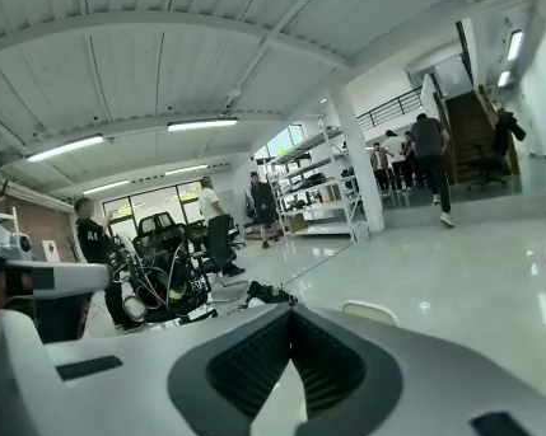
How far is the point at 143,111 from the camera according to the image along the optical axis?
2430mm

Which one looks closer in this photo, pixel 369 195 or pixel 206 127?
pixel 369 195

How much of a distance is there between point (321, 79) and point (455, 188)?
3101mm

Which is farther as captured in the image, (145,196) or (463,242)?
(145,196)

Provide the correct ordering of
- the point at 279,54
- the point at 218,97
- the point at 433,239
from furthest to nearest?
the point at 218,97
the point at 279,54
the point at 433,239

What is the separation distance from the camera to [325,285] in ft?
5.89

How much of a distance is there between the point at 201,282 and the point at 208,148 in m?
4.14

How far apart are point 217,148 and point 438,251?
5.08 m

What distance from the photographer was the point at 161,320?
45.81 inches

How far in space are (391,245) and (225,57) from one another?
314.2 cm

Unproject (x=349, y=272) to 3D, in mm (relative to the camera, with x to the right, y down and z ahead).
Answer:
(800, 586, 1890)

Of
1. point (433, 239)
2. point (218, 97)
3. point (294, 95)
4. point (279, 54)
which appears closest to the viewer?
point (433, 239)

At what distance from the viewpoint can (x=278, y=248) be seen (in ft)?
12.68

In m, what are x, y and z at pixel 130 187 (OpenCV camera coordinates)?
(-3.832, -0.790, 4.530)

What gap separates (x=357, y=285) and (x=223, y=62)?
117.27 inches

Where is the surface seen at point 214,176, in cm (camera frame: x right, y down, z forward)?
(-164.8, -116.7, 522.1)

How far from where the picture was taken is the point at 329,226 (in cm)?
347.1

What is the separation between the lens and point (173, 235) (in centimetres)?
166.3

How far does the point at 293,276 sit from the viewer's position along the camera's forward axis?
2271 mm

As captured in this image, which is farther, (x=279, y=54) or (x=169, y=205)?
(x=169, y=205)

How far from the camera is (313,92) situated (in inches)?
122.34

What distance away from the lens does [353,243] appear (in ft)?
8.95

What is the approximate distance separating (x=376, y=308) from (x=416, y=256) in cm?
172.5
